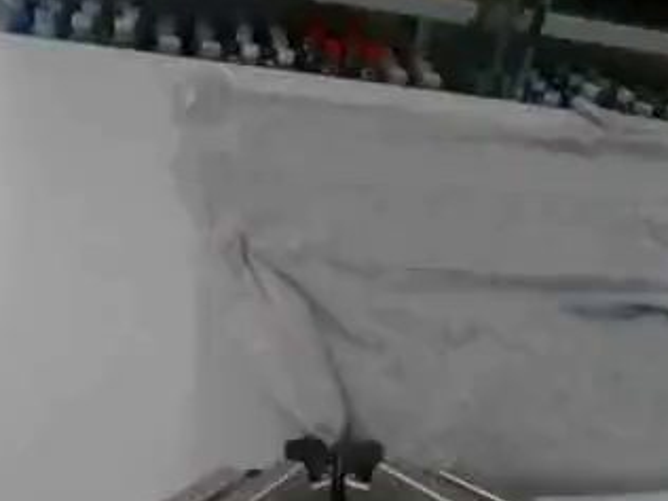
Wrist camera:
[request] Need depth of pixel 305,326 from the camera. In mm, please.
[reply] 279 millimeters
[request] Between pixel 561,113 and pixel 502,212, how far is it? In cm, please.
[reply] 22.8 centimeters
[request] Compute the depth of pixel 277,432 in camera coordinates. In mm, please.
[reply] 234 millimeters
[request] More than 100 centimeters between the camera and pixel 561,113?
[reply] No
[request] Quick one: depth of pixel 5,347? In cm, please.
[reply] 23.7 centimeters
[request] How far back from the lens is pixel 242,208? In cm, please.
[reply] 35.6 centimeters
